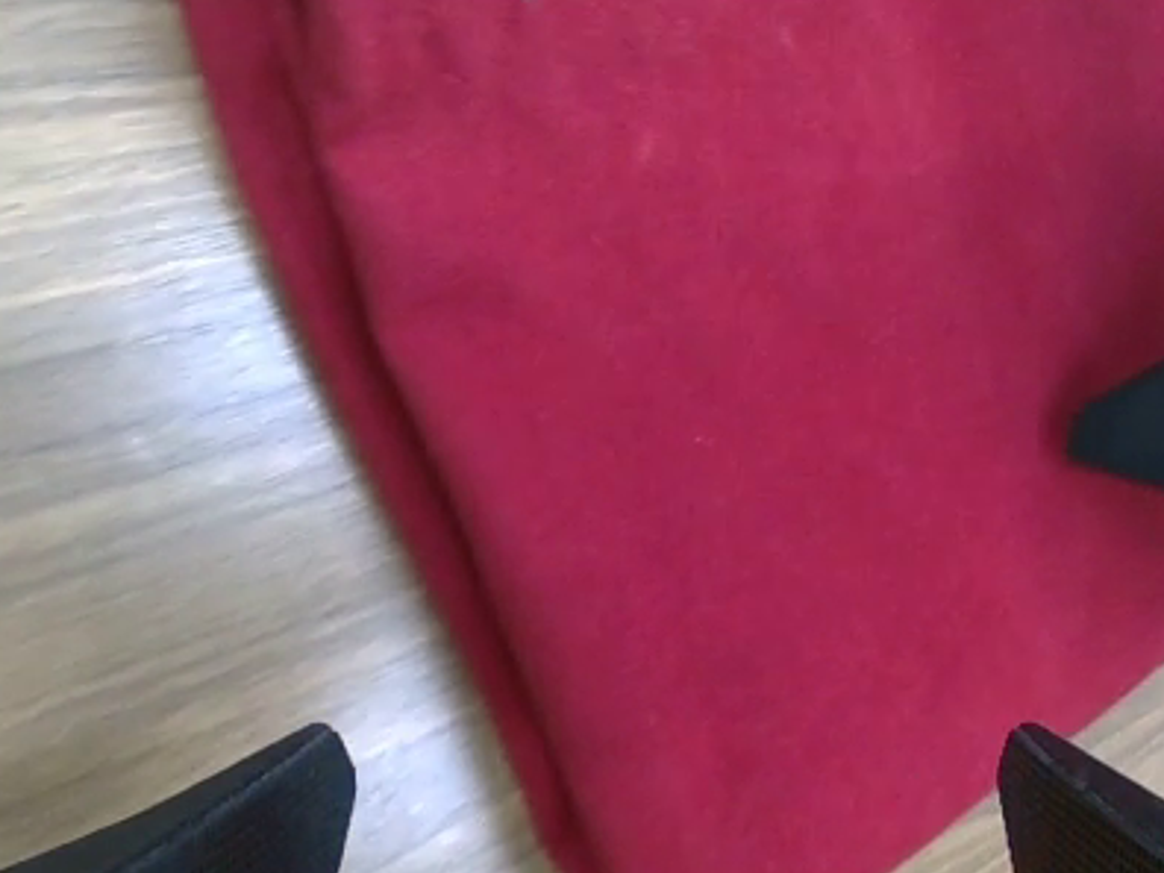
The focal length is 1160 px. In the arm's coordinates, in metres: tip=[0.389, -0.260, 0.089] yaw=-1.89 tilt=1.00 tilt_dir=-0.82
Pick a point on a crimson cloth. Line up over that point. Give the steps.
Crimson cloth: pixel (718, 230)
Where the gripper would land: (440, 697)
Gap right in the picture ~ 0.047 m
Gap up in the picture ~ 0.086 m
Picture right, in the arm's axes = (cos(yaw), sin(yaw)) = (cos(-1.89), sin(-1.89)) = (-0.314, -0.949)
Picture up, in the arm's axes = (-sin(yaw), cos(yaw)) = (0.949, -0.314)
Move = gap right * picture right + gap up * picture up = 0.047 * (-0.314, -0.949) + 0.086 * (0.949, -0.314) = (0.067, -0.072) m
Goal = tip + move = (0.389, -0.260) + (0.067, -0.072) = (0.456, -0.332) m
Distance to move = sqrt(0.067**2 + (-0.072)**2) = 0.098 m
Lined up before the move (within 0.02 m)? 0.098 >= 0.02, so no
